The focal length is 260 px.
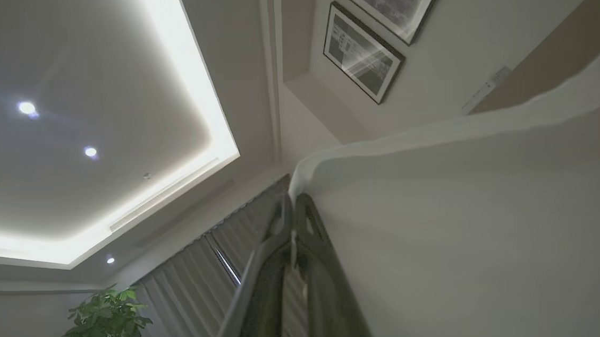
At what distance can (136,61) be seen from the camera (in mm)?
1674

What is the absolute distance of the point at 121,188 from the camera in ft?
8.178

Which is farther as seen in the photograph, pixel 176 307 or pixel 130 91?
pixel 176 307

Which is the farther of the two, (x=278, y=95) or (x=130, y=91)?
(x=278, y=95)

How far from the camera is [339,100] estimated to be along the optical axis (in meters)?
2.208

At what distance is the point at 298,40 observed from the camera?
1.990 m

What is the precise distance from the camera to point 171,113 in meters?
2.207

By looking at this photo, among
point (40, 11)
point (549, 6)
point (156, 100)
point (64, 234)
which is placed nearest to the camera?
point (549, 6)

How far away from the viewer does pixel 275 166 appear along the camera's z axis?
12.925ft

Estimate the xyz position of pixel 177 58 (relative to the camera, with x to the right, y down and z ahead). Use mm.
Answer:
(-878, -789, 1845)

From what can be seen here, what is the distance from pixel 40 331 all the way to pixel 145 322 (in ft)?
2.811

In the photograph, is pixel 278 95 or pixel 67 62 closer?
pixel 67 62

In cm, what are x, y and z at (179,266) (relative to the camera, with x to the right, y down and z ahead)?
(-162.2, 131.6, 335.9)

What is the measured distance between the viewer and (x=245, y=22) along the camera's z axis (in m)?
1.873

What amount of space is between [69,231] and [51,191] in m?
0.693

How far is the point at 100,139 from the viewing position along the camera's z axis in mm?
1926

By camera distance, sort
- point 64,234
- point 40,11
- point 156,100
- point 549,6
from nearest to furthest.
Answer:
point 549,6 < point 40,11 < point 156,100 < point 64,234

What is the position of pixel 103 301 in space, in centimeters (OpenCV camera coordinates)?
(-200.6, 136.1, 245.0)

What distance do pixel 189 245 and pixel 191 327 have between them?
1028 mm

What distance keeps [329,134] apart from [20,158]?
7.190 ft

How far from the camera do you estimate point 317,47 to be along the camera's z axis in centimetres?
205.3

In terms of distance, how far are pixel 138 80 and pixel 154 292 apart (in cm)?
275.7

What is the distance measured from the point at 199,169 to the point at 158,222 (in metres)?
0.836
